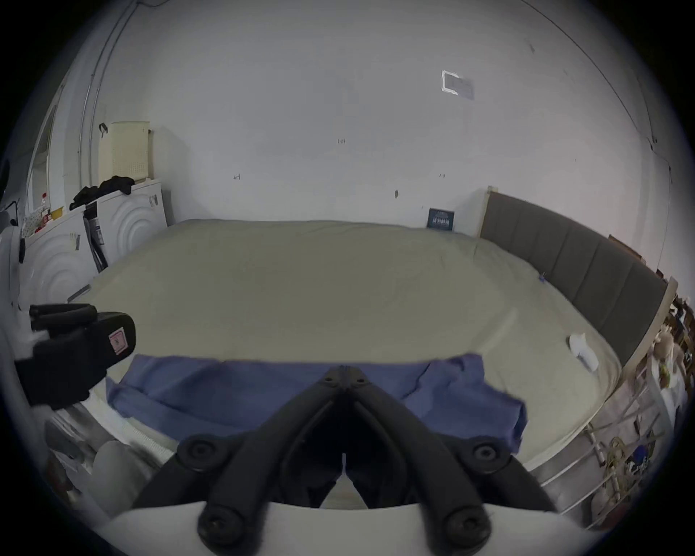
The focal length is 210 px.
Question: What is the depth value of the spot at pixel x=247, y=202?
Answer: 1.139 m.

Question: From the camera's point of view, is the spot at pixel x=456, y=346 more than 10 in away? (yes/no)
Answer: Yes.

